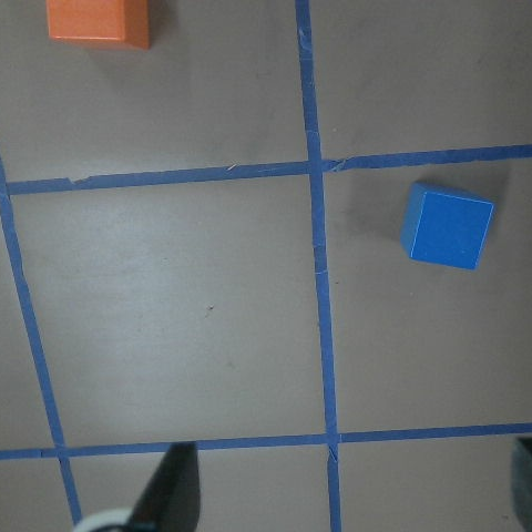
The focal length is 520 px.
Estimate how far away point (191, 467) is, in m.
0.137
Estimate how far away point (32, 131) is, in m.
0.387
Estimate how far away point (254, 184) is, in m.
0.396
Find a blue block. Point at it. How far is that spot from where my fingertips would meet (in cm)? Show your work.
Where the fingertips would meet: pixel (351, 451), depth: about 16.0 cm
Blue block: pixel (446, 226), depth: about 35.2 cm
Ahead = object depth - fingertip depth = 35.2 - 16.0 = 19.2 cm
Right of the fingertips: about 7.9 cm
Down from the fingertips: about -8.5 cm
Distance = sqrt(ahead^2 + right^2 + down^2) = sqrt(19.2^2 + 7.9^2 + (-8.5)^2) = 22.4 cm
